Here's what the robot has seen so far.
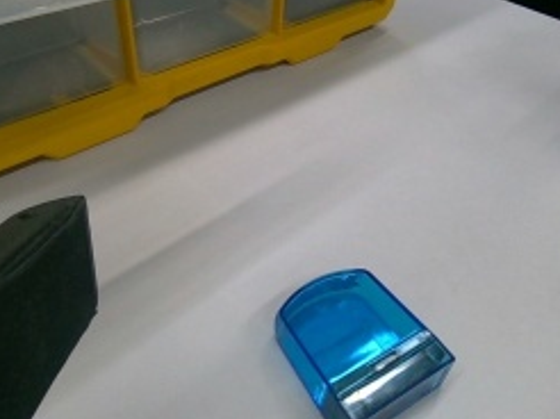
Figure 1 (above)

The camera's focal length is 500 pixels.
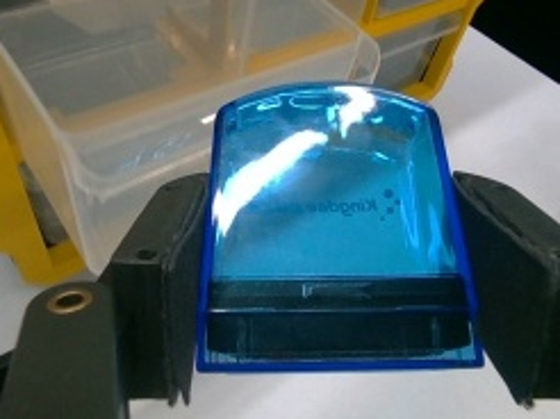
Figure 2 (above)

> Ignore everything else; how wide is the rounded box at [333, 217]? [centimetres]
Best guess: 4.5 centimeters.
